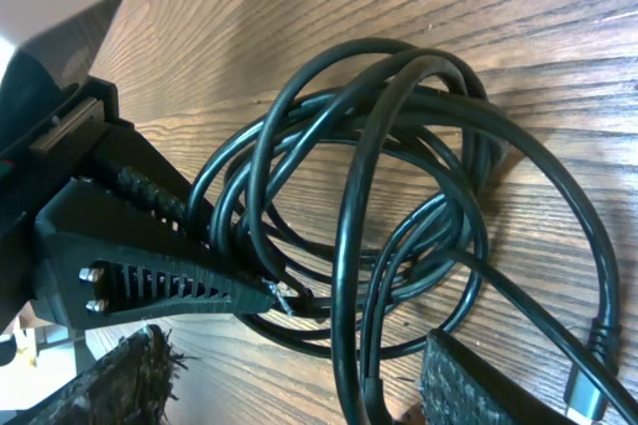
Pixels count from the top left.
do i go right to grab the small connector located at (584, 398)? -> yes
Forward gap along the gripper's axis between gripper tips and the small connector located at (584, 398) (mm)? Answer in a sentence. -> It's 18mm.
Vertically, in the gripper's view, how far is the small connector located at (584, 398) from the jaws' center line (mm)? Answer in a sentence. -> Nudge it 39mm down.
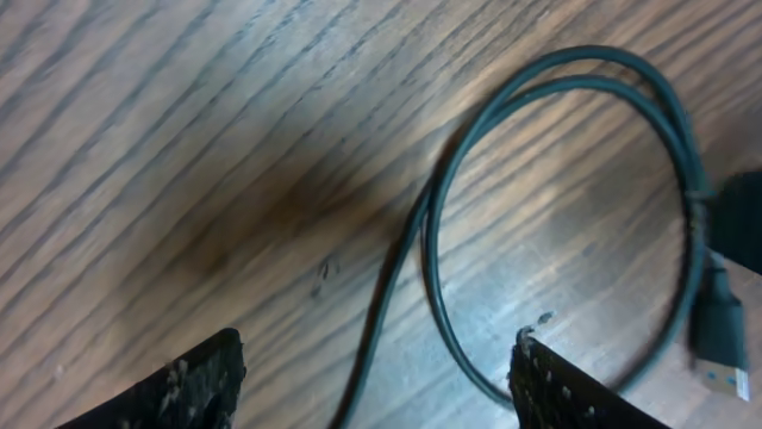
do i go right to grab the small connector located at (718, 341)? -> yes
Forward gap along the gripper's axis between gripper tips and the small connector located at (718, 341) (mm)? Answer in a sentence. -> It's 38mm.
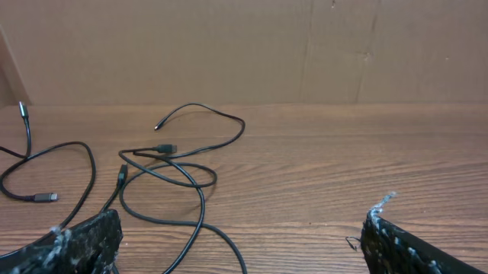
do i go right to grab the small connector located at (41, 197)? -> no
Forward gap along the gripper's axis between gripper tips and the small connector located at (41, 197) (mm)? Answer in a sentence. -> It's 186mm.
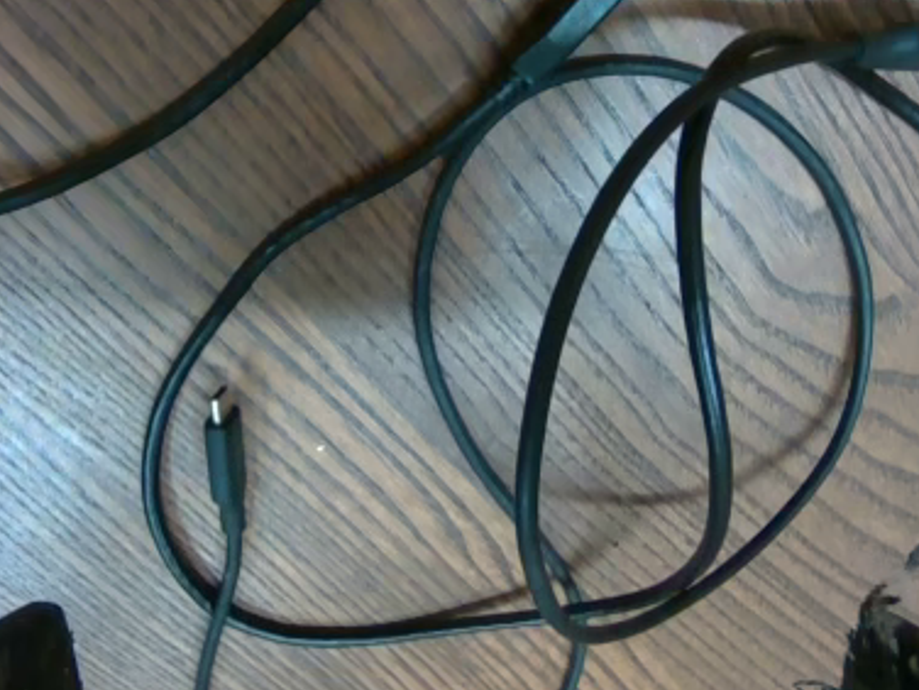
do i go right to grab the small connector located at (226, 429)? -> no
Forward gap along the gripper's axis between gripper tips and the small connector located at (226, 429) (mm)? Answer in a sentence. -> It's 102mm.
